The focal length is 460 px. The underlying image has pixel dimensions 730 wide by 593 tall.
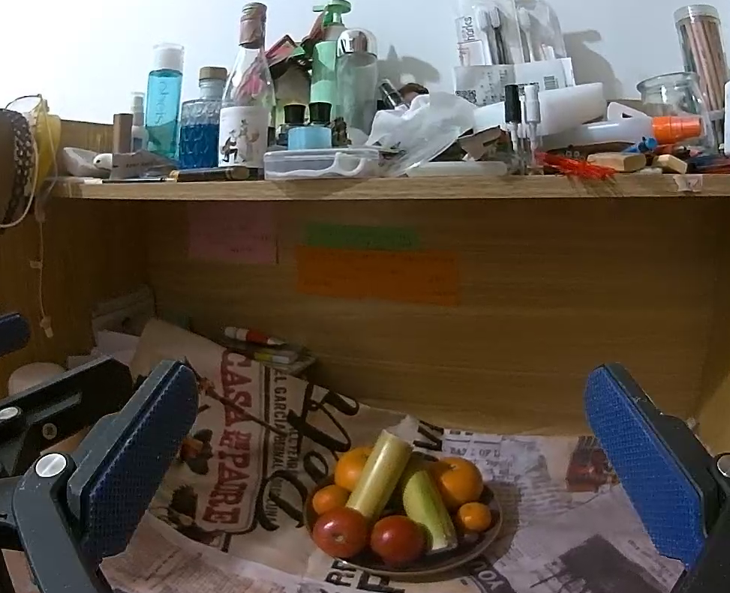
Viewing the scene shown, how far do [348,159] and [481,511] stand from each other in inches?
13.41

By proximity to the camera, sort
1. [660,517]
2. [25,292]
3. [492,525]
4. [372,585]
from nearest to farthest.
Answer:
[660,517] → [372,585] → [492,525] → [25,292]

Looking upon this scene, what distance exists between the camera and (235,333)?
619mm

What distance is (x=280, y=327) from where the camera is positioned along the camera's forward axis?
0.62m

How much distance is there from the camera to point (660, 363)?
0.47m

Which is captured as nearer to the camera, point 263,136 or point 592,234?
point 263,136

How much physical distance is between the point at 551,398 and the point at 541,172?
333 mm

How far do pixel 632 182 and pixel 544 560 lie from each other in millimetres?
337

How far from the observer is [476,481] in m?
0.44

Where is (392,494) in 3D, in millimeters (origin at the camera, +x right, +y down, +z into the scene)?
(24, 194, 423)

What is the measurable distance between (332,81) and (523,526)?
0.50 metres

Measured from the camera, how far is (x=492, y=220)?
503 mm

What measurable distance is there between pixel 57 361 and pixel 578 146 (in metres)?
0.61

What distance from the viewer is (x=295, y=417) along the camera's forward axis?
20.07 inches

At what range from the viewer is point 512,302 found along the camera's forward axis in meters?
0.52

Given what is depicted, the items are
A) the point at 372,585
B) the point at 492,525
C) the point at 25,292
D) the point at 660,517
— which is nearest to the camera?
the point at 660,517

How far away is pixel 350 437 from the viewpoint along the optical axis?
53.9cm

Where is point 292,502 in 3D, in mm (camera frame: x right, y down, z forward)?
(-80, 226, 467)

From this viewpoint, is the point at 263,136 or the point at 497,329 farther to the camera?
the point at 497,329

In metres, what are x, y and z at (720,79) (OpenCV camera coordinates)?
(0.354, -0.205, 0.321)

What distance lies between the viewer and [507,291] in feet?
1.69

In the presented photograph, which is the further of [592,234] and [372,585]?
[592,234]

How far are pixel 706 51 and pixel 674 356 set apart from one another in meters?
0.35
